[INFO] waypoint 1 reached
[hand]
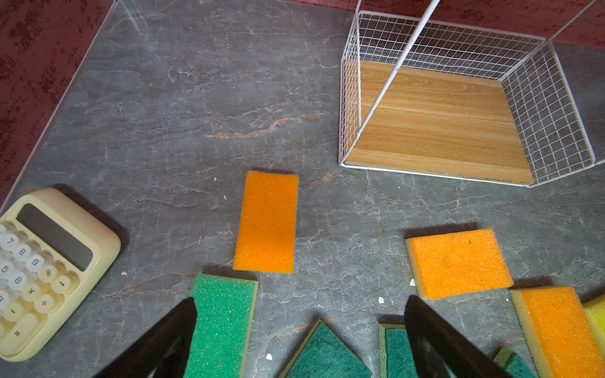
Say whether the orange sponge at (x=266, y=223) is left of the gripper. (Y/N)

Y.

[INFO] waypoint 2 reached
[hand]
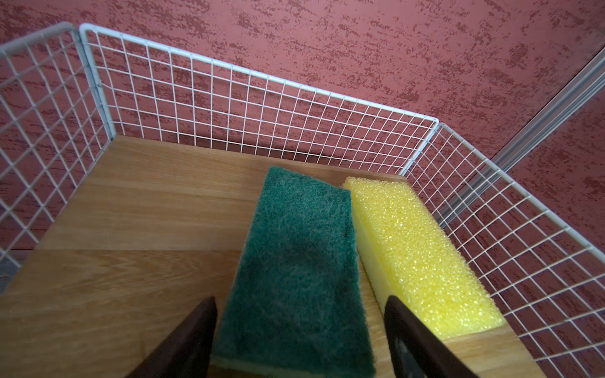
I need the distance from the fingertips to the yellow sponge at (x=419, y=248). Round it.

Approx. 10 centimeters.

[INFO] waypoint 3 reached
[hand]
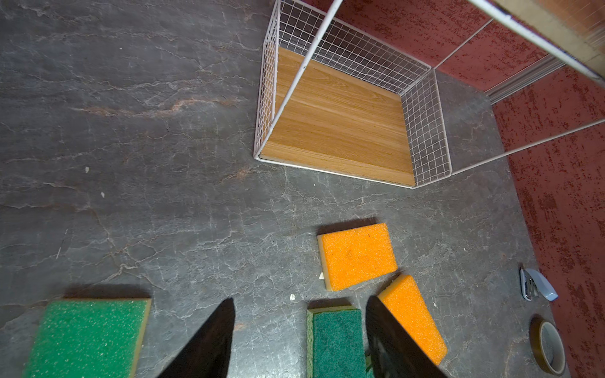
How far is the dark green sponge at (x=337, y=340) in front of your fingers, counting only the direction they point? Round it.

Approx. 9 centimeters.

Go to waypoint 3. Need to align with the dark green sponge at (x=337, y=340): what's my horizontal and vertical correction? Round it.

Right: 5 centimeters, down: 18 centimeters.

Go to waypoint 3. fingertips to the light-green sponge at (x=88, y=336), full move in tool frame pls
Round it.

Left: 17 centimeters, down: 9 centimeters, forward: 5 centimeters.

